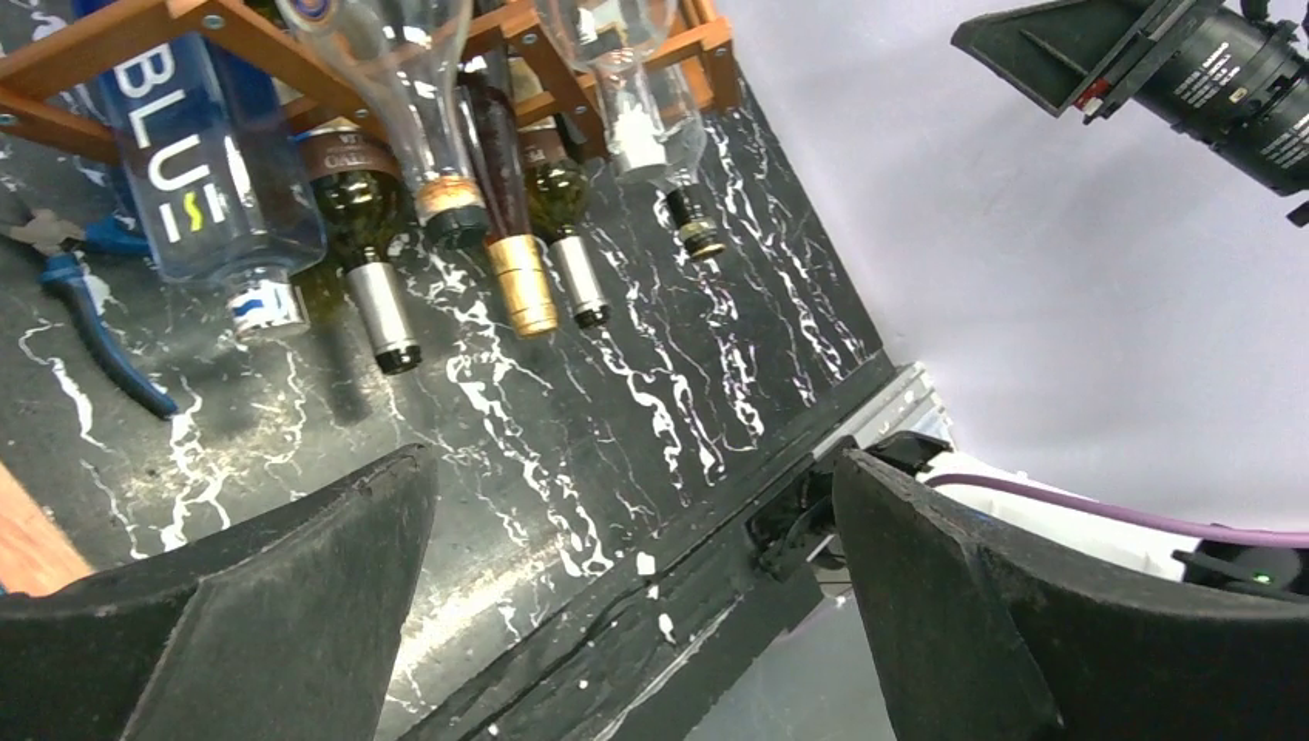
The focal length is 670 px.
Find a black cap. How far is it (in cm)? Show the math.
Pixel: (456, 227)
Endpoints: (426, 235), (488, 223)
Apparent size = sqrt((488 - 426)**2 + (235 - 223)**2) = 63 px
Real size ~ 2.8 cm
Depth = focal length * real size / apparent size = 670 * 2.8 / 63 = 29.8 cm
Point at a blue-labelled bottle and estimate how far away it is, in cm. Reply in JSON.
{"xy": [210, 158], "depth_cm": 30.8}
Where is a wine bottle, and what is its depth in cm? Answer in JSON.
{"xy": [361, 196], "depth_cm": 42.0}
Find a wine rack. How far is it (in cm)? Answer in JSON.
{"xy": [74, 47], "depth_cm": 27.2}
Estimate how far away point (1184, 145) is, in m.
0.602
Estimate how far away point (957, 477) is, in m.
0.558
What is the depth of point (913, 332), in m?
0.874
